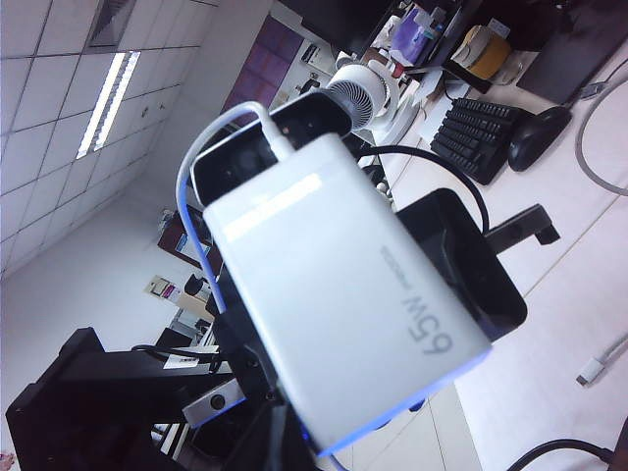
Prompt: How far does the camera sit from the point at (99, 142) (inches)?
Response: about 175.5 inches

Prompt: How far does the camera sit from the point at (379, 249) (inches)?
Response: about 3.9 inches

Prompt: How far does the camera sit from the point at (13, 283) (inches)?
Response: about 159.3 inches

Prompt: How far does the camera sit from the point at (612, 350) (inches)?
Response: about 16.1 inches

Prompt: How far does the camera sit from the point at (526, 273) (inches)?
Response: about 22.9 inches

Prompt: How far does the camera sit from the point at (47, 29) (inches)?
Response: about 112.8 inches

